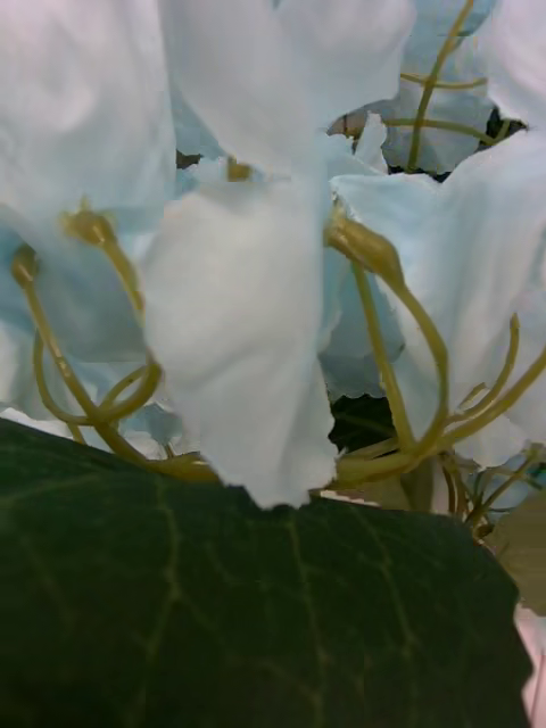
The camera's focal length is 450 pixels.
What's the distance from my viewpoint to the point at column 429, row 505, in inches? 6.8in
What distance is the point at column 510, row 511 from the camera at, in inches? 6.2in
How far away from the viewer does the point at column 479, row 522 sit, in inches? 6.4in
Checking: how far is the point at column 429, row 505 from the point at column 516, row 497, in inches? 1.2in
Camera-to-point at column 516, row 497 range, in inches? 6.1in
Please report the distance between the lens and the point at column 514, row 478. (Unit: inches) 6.0in
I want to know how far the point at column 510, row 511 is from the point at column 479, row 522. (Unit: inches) 0.5in
